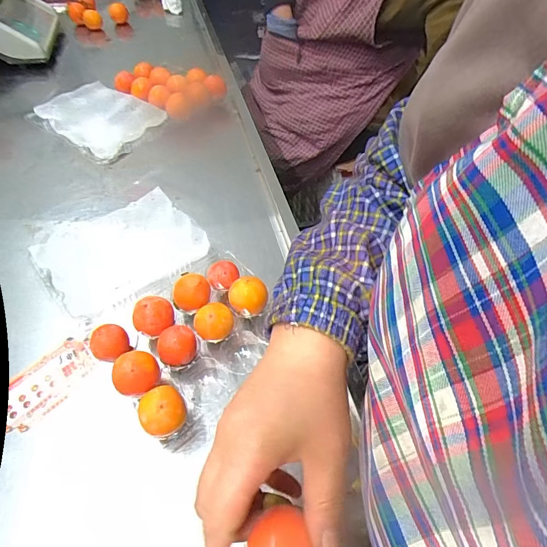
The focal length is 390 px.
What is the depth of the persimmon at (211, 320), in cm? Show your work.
Edge pixels: (193, 322), (234, 322)
Actual size ≈ 4.3 cm
Size in the image = 234 - 193 = 41 px
Depth = focal length × actual size / size in the image = 390 × 4.3 / 41 = 40.9 cm
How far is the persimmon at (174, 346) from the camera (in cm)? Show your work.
Edge pixels: (176, 324), (176, 367)
Actual size ≈ 4.4 cm
Size in the image = 367 - 324 = 43 px
Depth = focal length × actual size / size in the image = 390 × 4.4 / 43 = 39.9 cm
